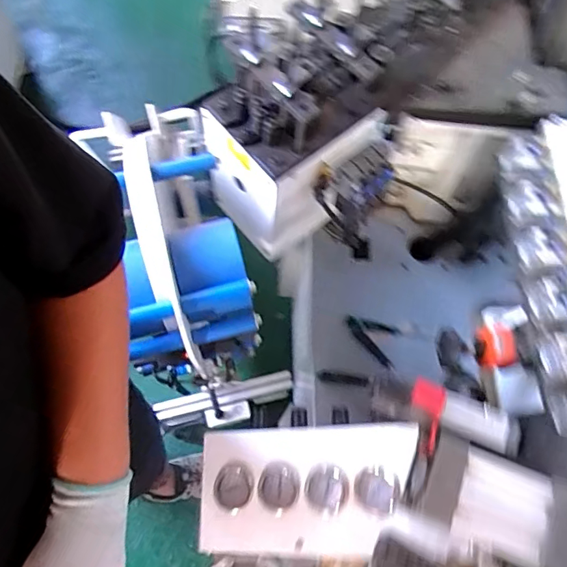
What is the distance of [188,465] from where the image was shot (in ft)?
4.19

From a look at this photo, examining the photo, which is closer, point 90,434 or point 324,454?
point 90,434

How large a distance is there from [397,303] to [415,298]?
37 mm

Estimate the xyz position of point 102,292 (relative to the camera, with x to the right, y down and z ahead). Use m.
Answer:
(-0.144, 0.007, 0.386)

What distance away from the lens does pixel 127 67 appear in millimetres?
1698

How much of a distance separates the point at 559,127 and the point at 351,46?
33.1 centimetres

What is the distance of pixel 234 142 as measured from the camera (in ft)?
2.09

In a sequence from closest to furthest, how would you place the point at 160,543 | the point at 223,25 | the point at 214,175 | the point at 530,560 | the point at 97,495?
the point at 97,495
the point at 530,560
the point at 214,175
the point at 160,543
the point at 223,25

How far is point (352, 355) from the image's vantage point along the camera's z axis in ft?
2.80

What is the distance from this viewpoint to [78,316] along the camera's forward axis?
1.201 ft

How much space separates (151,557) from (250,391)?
517 mm

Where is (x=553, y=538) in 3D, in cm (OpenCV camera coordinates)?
(23.6, 22.3, 42.4)

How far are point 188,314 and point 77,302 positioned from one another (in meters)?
0.24

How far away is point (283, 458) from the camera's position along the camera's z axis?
2.150 ft

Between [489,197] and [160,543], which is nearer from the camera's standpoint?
[489,197]

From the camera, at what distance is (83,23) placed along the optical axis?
1.73 meters

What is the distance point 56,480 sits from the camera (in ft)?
1.15

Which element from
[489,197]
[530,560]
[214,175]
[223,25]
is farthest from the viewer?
[223,25]

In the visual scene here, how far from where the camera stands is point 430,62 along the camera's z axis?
0.67 meters

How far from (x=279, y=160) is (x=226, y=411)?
78.0 cm

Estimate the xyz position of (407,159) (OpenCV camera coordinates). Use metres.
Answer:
(0.223, -0.223, 0.874)

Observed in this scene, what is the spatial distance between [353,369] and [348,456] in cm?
22.6
